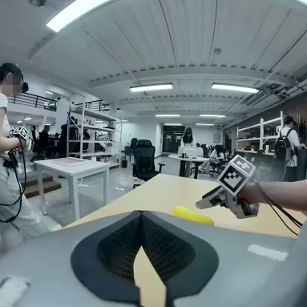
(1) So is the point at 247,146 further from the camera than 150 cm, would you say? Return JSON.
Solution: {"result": true}
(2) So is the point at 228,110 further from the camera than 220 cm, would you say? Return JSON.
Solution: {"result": true}
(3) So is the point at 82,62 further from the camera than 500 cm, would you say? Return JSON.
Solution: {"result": false}
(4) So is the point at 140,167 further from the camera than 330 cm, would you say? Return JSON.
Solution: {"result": false}
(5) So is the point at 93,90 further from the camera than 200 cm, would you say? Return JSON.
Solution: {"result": true}
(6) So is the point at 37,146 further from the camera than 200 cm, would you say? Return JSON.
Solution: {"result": true}
